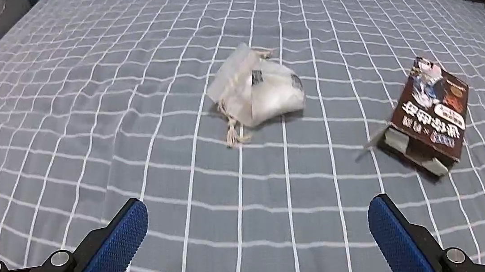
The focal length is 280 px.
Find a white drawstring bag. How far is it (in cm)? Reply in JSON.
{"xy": [252, 90], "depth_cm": 30.2}
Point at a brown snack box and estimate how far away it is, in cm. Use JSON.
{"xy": [427, 126], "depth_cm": 25.3}
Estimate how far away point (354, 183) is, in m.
0.26
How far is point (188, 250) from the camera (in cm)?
21.5
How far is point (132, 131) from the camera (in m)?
0.30
